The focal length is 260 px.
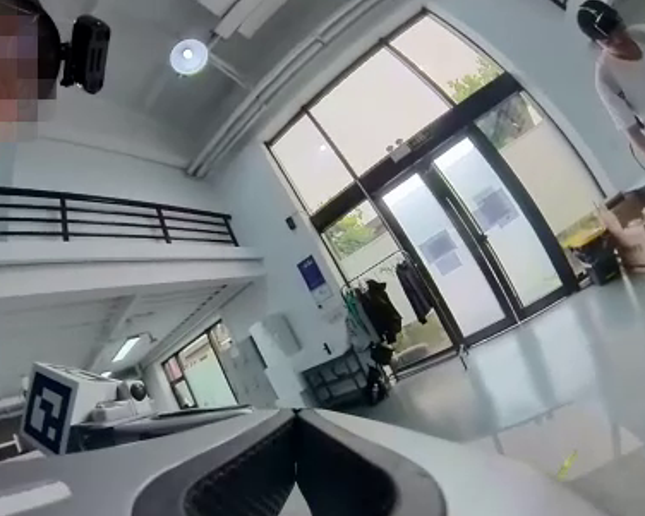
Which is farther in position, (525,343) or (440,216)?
(440,216)

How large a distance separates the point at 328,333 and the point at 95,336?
351.8cm

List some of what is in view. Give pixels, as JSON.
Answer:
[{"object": "stick", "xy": [566, 467]}]

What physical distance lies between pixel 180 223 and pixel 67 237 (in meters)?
1.58

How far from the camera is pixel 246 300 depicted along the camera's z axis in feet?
13.25

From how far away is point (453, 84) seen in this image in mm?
3029

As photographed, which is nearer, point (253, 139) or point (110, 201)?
point (110, 201)

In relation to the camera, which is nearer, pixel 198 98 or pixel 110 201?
pixel 110 201

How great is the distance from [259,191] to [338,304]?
84.40 inches

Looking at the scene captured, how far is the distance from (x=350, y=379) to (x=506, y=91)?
4166mm

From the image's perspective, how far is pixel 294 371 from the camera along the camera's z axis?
10.532 ft

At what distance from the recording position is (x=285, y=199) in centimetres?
377.8

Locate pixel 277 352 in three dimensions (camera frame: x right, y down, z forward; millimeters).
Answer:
(-605, 1275, 3313)

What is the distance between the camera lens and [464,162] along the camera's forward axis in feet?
9.88

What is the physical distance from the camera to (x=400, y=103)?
3.36 metres

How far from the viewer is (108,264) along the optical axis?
6.624 ft

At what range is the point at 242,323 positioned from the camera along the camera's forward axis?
408.5 centimetres

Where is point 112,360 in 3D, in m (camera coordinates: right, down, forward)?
(-3.540, 1.695, 3.353)
